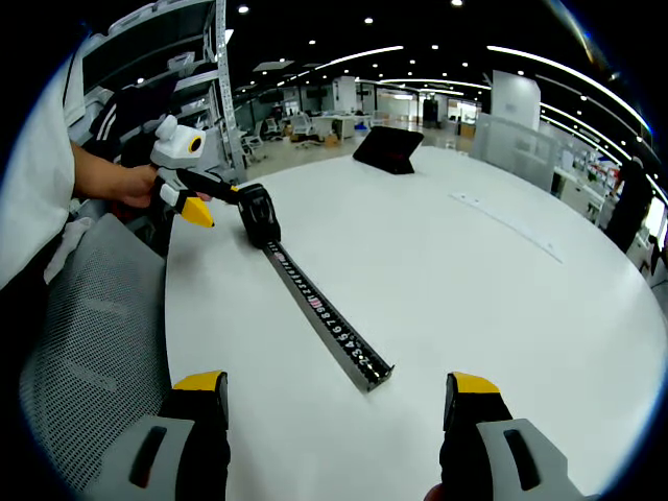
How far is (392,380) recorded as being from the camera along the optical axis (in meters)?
0.16

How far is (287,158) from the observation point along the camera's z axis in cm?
341.6

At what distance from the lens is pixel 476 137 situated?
83.0 cm

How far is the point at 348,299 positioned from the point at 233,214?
1.103 feet

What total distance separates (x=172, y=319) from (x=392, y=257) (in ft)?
1.00

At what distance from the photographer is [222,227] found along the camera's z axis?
0.39m

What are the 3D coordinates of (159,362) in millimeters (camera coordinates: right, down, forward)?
(-225, 123, 190)

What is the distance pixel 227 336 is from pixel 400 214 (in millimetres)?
322

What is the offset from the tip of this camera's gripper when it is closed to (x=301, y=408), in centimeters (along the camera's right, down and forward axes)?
(-3.3, 5.3, 2.3)

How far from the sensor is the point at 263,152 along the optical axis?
3.93m

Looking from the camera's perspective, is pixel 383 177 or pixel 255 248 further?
pixel 383 177

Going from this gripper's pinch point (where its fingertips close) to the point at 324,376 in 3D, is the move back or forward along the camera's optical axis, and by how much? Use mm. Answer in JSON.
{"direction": "forward", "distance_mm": 46}

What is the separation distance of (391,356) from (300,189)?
41.8 cm

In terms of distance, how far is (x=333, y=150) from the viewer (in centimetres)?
354.5

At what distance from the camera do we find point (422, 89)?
4.38 meters

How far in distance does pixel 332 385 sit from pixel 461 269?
211mm

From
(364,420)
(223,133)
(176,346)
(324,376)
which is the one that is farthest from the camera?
(223,133)

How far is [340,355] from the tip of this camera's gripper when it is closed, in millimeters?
56

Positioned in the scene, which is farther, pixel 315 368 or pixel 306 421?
pixel 315 368

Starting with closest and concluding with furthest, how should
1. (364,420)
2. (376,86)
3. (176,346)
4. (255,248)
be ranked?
(364,420) < (176,346) < (255,248) < (376,86)

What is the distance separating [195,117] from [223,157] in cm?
134.9

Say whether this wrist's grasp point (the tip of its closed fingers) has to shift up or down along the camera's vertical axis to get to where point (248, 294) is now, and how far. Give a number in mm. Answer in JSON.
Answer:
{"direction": "up", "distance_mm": 26}

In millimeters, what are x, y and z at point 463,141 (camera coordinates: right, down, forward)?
(3000, -2945, 4019)

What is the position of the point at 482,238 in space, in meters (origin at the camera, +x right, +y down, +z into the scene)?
(0.236, -0.044, 0.303)

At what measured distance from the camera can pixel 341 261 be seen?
285mm

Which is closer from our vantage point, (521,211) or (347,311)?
(347,311)

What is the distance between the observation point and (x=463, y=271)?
25.3 centimetres
